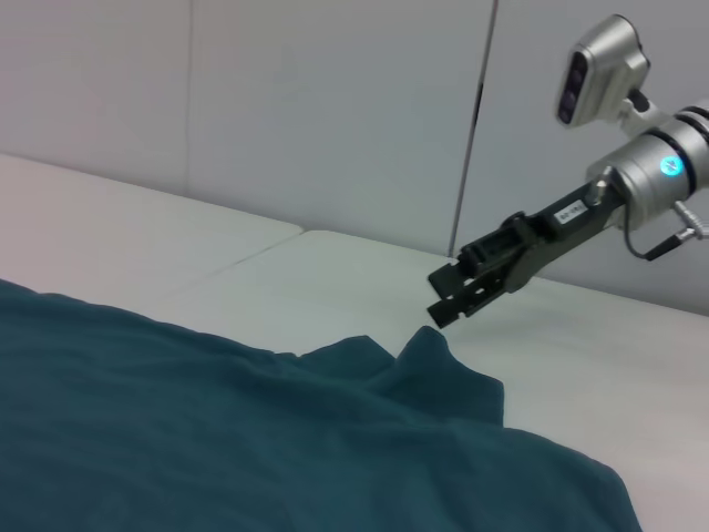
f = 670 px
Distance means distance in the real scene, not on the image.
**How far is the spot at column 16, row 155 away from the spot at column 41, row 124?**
They're about 7.3 cm apart.

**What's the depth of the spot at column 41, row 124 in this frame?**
It's about 99.9 cm away.

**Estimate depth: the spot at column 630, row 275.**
The depth is 76.9 cm.

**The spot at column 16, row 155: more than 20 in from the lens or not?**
yes

